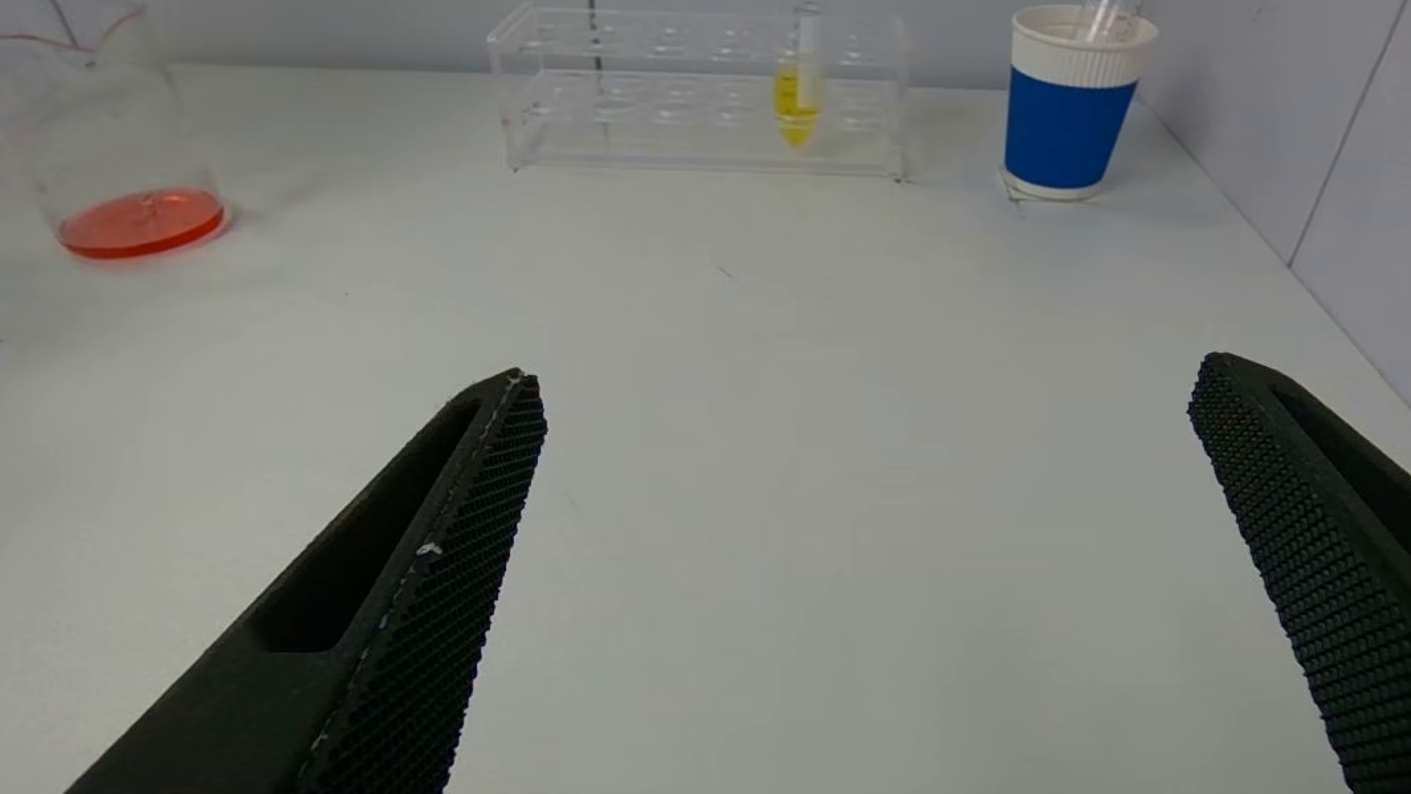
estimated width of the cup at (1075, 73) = 6.4 cm
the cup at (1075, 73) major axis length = 11.0 cm
